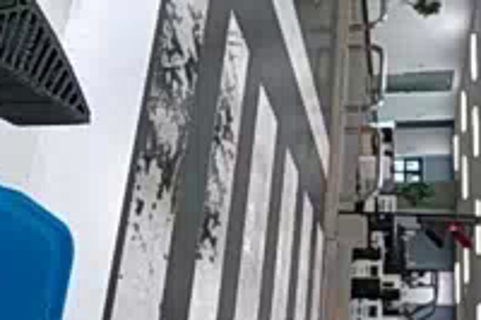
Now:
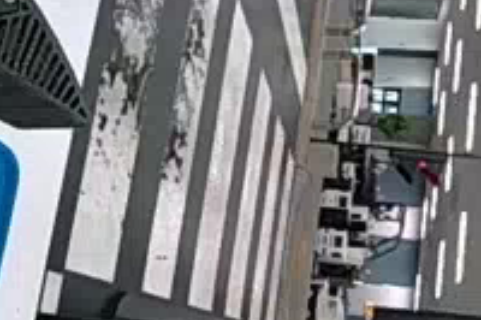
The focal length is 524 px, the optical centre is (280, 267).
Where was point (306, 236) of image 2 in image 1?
[340, 308]
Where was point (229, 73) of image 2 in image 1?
[257, 153]
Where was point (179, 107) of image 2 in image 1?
[211, 188]
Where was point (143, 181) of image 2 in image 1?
[179, 262]
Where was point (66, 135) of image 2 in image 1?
[115, 213]
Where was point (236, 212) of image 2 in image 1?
[271, 288]
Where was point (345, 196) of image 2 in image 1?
[375, 265]
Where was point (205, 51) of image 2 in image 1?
[233, 135]
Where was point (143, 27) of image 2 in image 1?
[175, 116]
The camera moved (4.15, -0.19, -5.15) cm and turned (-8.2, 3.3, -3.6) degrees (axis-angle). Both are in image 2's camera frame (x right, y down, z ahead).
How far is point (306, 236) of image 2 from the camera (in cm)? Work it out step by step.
Same point in image 1: (340, 308)
Lens distortion: small
Corrected for the turn = (340, 308) rotated by (8.2, -3.3, 3.6) degrees = (309, 236)
Disparity in x = 309 - 306 = 3 px, too small to triangulate
Estimated depth ~ 779.1 cm
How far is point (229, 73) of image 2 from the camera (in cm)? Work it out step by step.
Same point in image 1: (257, 153)
Lens distortion: small
Corrected for the turn = (257, 153) rotated by (8.2, -3.3, 3.6) degrees = (235, 68)
Disparity in x = 235 - 229 = 6 px, too small to triangulate
Estimated depth ~ 364.5 cm
